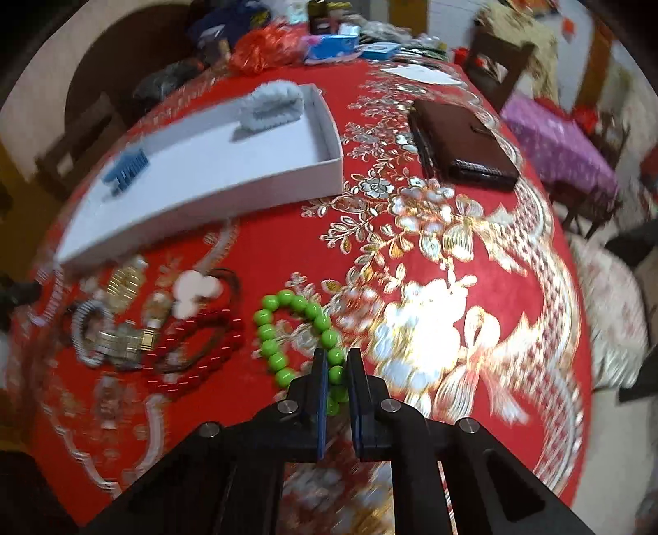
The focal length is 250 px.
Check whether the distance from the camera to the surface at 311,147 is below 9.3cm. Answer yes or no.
No
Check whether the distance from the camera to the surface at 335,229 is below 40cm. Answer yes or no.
Yes
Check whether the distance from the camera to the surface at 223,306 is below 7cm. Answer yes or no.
No
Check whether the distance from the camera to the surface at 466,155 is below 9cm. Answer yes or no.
No
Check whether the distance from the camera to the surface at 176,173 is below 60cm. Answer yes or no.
Yes
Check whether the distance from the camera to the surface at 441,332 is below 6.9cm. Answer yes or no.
No
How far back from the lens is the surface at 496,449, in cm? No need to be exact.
5
